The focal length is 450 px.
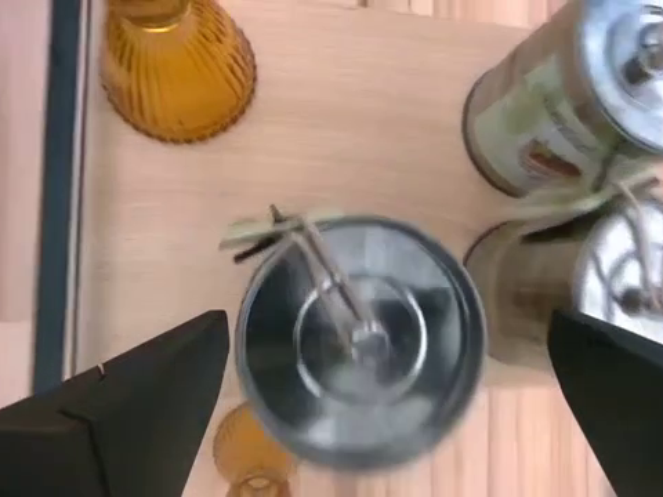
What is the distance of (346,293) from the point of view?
134mm

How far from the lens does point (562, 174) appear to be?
0.19 metres

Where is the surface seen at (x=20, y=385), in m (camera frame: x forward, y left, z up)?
(0.333, 0.228, -0.101)

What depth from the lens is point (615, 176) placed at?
0.519 feet

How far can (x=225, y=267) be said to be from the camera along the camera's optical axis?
0.21 m

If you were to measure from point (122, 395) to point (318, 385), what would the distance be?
0.245ft

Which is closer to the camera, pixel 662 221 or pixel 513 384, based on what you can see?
pixel 662 221

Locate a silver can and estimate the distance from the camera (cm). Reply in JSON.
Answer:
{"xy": [363, 338], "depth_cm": 13.3}

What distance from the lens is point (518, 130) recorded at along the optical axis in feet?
0.63

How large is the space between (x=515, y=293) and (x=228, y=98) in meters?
0.15

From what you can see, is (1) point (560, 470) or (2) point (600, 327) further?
(1) point (560, 470)

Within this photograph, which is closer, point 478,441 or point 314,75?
point 314,75

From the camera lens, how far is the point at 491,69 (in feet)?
0.79

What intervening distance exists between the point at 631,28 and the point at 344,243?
0.429ft

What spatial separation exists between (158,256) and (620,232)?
0.19m

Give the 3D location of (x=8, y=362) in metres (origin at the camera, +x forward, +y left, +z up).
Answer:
(0.333, 0.235, -0.083)

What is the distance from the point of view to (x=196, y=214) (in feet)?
0.70

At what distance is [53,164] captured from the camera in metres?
0.17
